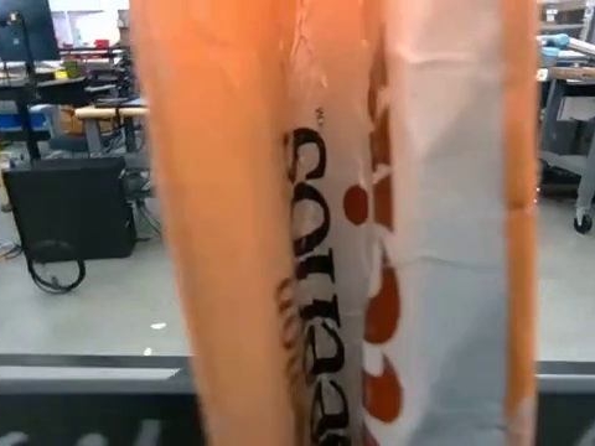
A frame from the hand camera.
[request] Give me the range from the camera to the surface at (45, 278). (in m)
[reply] I'd say 2.081 meters.
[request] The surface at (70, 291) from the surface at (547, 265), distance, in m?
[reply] About 2.590 meters.
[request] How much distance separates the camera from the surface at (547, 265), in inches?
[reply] It's 89.3 inches away.
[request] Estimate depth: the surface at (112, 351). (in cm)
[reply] Maybe 159.9 centimeters.
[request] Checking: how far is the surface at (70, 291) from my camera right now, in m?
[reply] I'd say 2.012 meters.
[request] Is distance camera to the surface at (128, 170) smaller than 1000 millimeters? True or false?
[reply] False.
